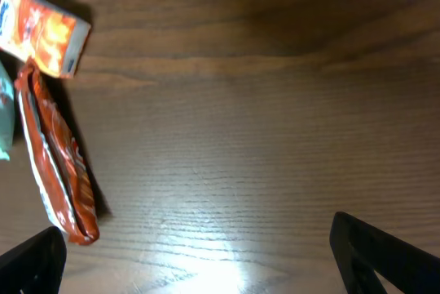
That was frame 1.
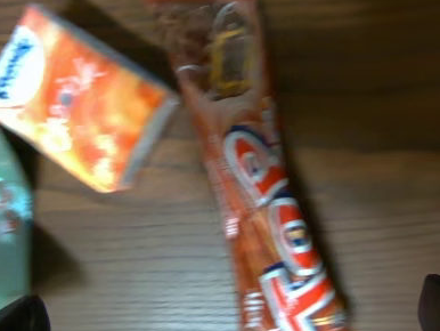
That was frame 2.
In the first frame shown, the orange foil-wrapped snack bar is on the left.
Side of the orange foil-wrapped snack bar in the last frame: left.
